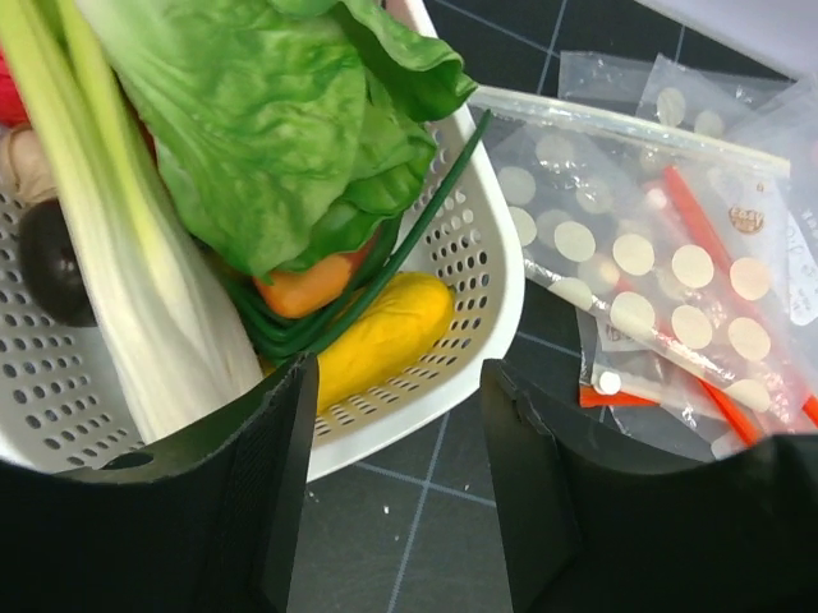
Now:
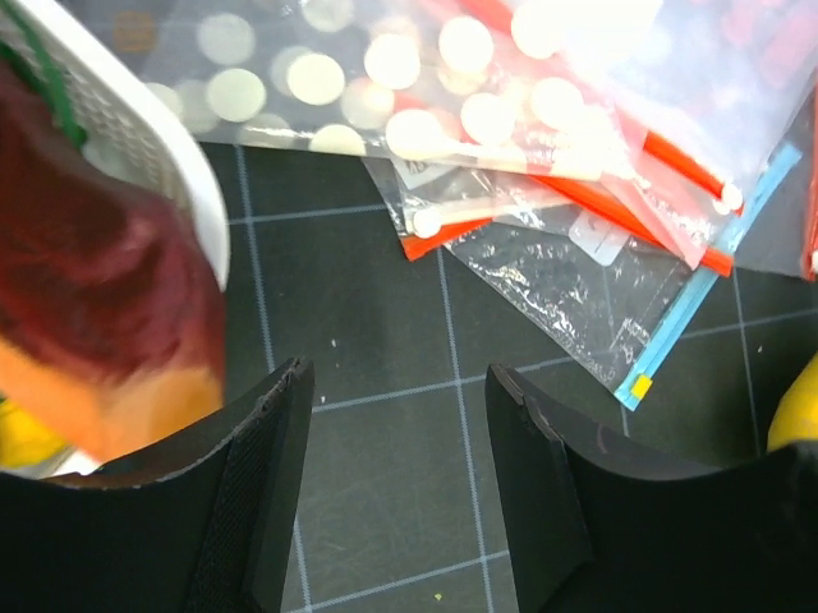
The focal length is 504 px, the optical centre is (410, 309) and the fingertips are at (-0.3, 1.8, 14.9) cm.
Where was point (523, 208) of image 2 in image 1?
[686, 407]
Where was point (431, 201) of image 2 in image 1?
[614, 366]
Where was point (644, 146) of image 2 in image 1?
[805, 405]
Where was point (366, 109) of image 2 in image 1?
[598, 277]
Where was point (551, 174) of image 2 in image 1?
[722, 390]
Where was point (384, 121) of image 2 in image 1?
[610, 292]
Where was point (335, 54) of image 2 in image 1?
[592, 230]
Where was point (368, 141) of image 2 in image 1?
[596, 301]
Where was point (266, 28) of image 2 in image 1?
[544, 190]
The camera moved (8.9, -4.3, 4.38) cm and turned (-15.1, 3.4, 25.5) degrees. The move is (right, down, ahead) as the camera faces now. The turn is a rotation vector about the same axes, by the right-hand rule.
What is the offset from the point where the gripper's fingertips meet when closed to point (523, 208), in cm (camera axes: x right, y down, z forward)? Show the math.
In image 1: (686, 407)
Lens distortion: small
Without the rotation = (686, 407) rotated by (15.1, -3.4, -25.5) degrees = (639, 157)
Parallax in x = 639 - 523 = 116 px
Pixels from centre = 639 - 410 = 229 px
Depth = (focal length · move right - pixels from centre · move ahead) / parallax = (504 · 8.9 - 229 · 4.38) / 116 = (4485.6 - 1003.02) / 116 = 3482.58 / 116 = 30.0 cm
Right of the camera = (x - centre x) · depth / focal length = (523 - 410) · 30.0 / 504 = 6.7 cm
Down from the camera = (y - centre y) · depth / focal length = (208 - 309) · 30.0 / 504 = -6.0 cm
From the fingertips = (right, down, depth) - fingertips = (6.7, -6.0, 30.0) - (-0.3, 1.8, 14.9) = (7.0, -7.8, 15.1) cm
If I closed now, would that point be between the fingertips? no
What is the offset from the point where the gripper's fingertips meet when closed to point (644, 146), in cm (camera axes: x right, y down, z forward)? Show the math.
In image 1: (805, 405)
Lens distortion: small
Without the rotation = (805, 405) rotated by (15.1, -3.4, -25.5) degrees = (744, 104)
Parallax in x = 744 - 644 = 100 px
Pixels from centre = 744 - 410 = 334 px
Depth = (focal length · move right - pixels from centre · move ahead) / parallax = (504 · 8.9 - 334 · 4.38) / 100 = (4485.6 - 1462.92) / 100 = 3022.68 / 100 = 30.2 cm
Right of the camera ≈ 14.3 cm
Down from the camera ≈ -9.9 cm
From the fingertips = (right, down, depth) - fingertips = (14.3, -9.9, 30.2) - (-0.3, 1.8, 14.9) = (14.6, -11.7, 15.3) cm
If I closed now, would that point be between the fingertips? no
